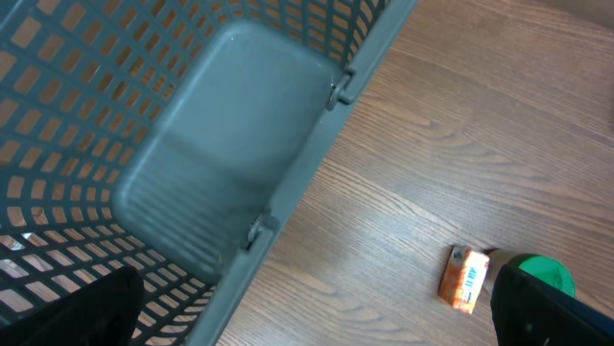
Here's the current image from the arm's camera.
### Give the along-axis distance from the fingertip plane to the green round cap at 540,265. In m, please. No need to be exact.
0.20 meters or so.

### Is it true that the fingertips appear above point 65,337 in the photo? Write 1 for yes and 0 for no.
1.

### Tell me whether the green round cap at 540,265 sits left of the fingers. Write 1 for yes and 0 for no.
0

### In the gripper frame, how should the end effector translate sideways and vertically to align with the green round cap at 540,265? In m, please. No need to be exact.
Move 0.26 meters right and 0.17 meters down.

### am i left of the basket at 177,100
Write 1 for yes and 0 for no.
0

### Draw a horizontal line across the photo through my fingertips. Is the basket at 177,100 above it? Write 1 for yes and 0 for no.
1.

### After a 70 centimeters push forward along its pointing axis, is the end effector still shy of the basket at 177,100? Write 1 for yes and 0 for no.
0

